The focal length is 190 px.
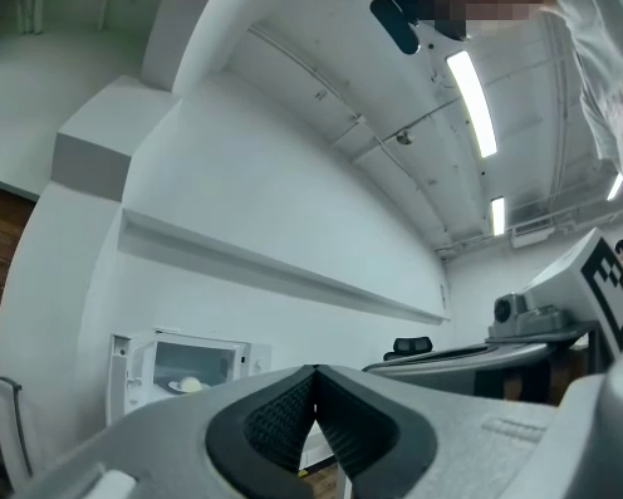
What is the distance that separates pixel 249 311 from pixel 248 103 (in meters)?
1.676

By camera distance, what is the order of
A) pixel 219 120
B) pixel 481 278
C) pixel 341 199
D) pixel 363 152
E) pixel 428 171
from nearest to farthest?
pixel 219 120 < pixel 341 199 < pixel 363 152 < pixel 428 171 < pixel 481 278

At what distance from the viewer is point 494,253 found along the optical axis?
347.1 cm

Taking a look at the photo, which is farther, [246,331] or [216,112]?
[216,112]

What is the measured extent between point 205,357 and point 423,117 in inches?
103.39

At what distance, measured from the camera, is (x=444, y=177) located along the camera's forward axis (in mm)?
2577

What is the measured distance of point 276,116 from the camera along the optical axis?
1.620 m

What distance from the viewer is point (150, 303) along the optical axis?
28.72 inches

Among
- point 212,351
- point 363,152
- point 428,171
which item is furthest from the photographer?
point 428,171

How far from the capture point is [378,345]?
5.759ft

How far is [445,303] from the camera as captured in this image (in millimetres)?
3553

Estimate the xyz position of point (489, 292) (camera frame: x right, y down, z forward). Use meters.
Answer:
(4.074, 0.871, 3.272)

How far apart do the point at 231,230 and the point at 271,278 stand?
41.8cm

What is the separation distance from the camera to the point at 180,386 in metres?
0.485

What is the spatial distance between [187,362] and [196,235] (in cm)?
59.6

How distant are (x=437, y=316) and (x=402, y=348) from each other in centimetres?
217.6

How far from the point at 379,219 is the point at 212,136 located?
1.966m

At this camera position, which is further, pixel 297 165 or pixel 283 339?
pixel 297 165

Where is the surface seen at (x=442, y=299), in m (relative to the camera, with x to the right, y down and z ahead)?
(2.822, 1.025, 3.457)

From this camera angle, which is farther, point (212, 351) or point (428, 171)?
point (428, 171)

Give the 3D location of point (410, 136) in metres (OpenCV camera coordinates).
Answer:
(1.000, -1.201, 1.712)

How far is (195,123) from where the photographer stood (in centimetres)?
102.4

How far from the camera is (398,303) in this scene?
2.045 metres
